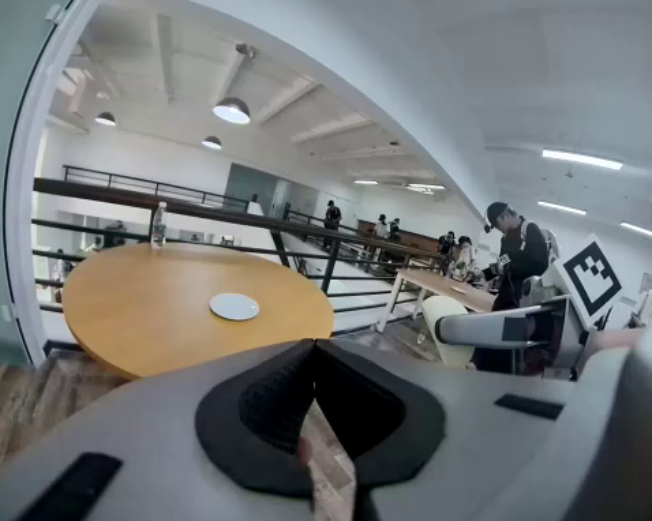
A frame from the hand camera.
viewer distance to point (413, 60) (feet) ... 5.4
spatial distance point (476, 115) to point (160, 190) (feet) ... 25.4
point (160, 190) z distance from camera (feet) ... 15.2
